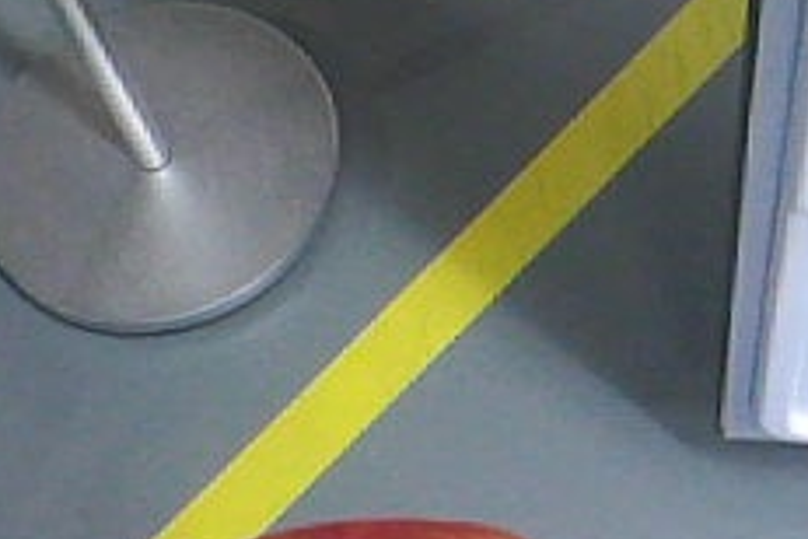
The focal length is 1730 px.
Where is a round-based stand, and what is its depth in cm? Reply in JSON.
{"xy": [117, 246], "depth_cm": 125.6}
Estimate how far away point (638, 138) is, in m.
1.265
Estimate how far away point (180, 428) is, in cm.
122.0
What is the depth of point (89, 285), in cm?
124.6
